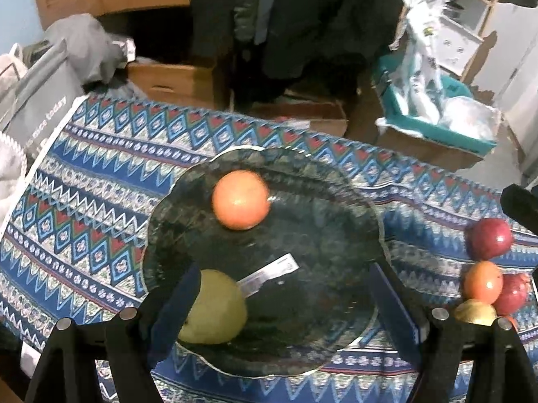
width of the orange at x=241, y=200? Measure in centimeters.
6.1 cm
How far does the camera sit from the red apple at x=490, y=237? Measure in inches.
10.4 in
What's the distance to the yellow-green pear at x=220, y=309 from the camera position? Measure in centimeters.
18.6 cm
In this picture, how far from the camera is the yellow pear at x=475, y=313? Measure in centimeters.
20.0 cm
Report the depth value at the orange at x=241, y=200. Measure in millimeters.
253 mm
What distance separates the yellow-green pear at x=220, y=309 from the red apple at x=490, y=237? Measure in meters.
0.359 m
